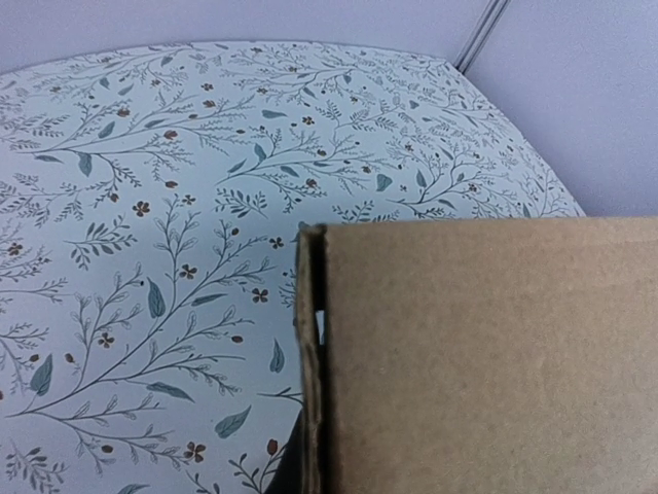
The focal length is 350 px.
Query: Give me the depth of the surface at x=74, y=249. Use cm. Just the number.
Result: 24.6
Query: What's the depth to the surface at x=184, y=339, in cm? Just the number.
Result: 24.1
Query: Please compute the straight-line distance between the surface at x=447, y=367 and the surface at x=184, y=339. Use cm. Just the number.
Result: 22.9
